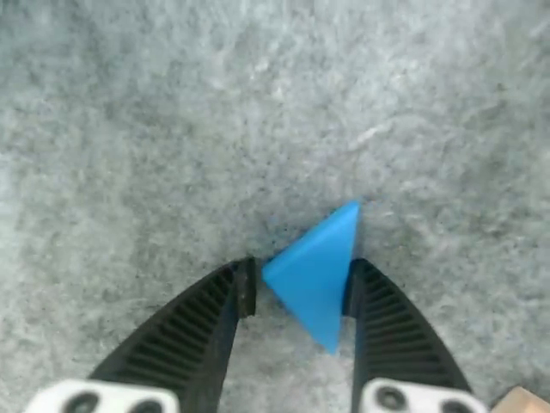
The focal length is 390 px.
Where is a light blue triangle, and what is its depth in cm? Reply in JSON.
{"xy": [306, 274], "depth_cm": 11.3}
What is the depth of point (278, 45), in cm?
10.7
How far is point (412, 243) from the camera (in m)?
0.120
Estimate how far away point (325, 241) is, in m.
0.110
